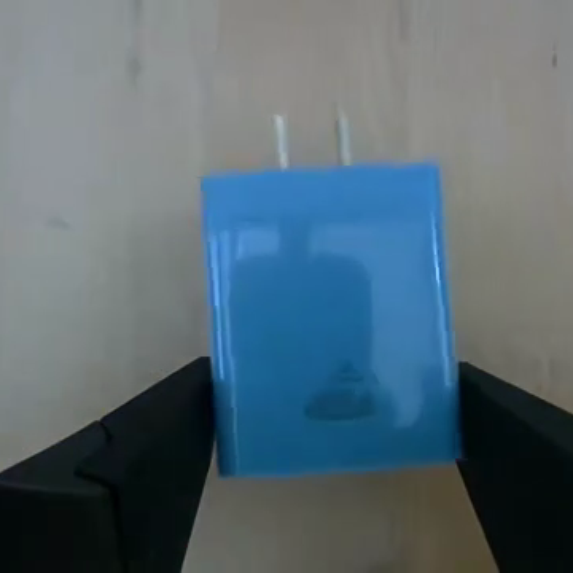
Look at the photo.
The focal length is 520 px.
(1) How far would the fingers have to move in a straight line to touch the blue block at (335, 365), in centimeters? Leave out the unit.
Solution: 1.8
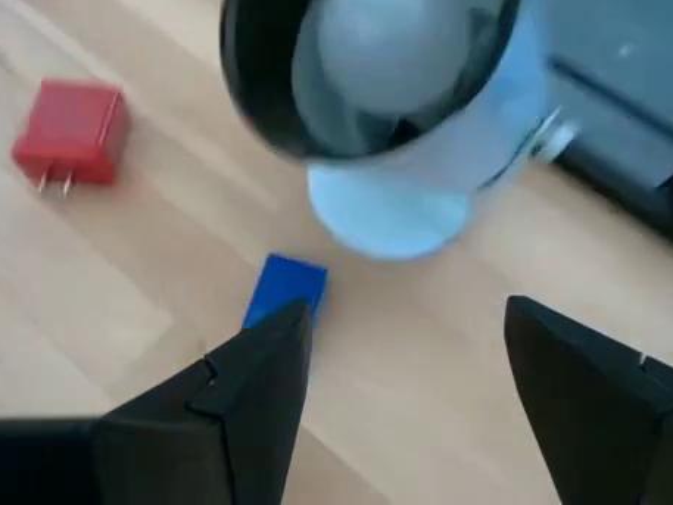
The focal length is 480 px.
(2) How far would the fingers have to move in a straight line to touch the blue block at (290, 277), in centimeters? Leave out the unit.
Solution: 16.0
